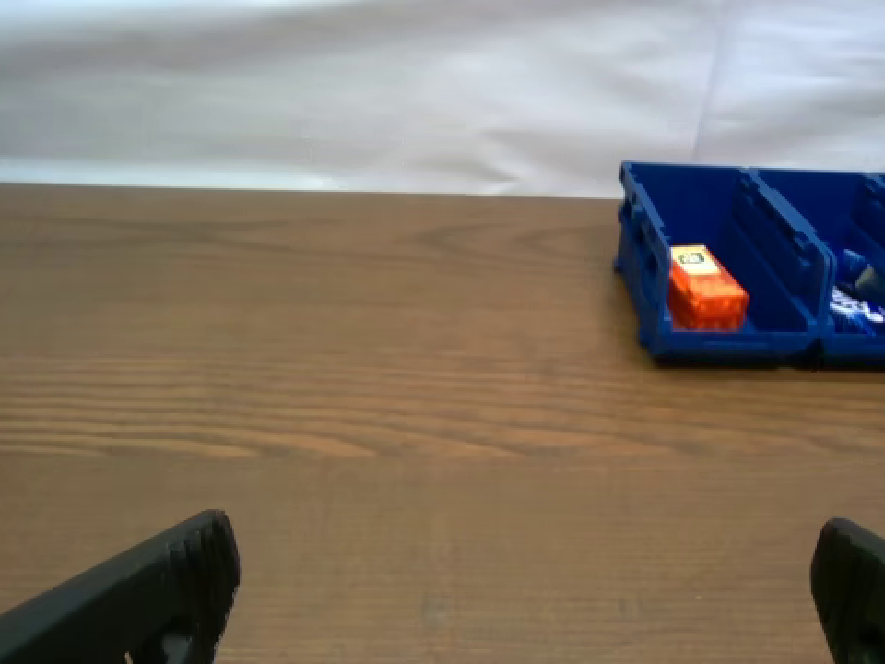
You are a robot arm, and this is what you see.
Determine how far the end effector tips are from the orange box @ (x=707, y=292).
31.1 centimetres
Relative to my gripper, is the tray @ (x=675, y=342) on the left or the right?
Right
